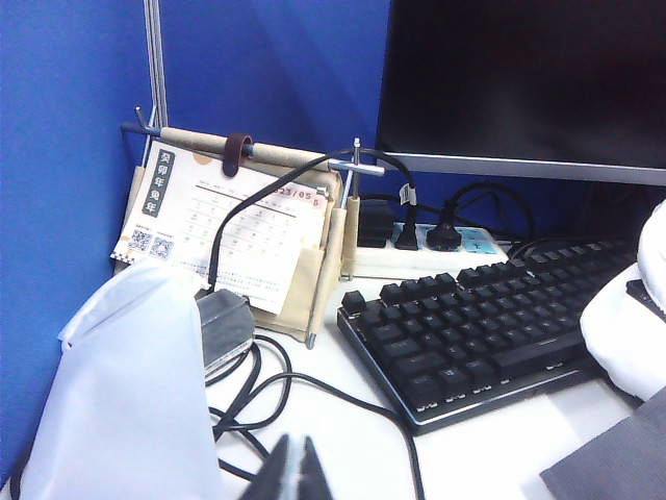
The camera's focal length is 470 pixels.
Tell me the sideways offset of the monitor at (x=520, y=84) relative to the end effector. (Unit: m) -> right 0.160 m
Looking at the gripper, is the desk calendar at (x=224, y=223) off to its left or its right? -> left
Report the distance the monitor at (x=520, y=84) lies ahead of the fingertips along the gripper's heading. (Unit: m) -> around 0.365 m
